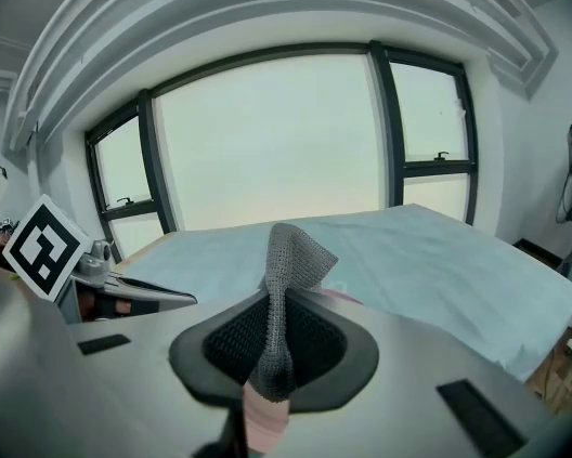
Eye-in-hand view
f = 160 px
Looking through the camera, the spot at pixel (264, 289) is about 10.4 centimeters away.
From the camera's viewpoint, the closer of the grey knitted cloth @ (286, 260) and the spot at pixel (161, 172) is the grey knitted cloth @ (286, 260).
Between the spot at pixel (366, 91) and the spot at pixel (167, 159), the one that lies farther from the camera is the spot at pixel (167, 159).
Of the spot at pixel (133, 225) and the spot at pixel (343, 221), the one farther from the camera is the spot at pixel (133, 225).
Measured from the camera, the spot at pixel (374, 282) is 32.4 centimeters away.
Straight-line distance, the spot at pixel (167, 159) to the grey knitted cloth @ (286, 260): 137.1 centimeters.
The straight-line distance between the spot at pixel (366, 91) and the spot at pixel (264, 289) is 132.9 centimeters.
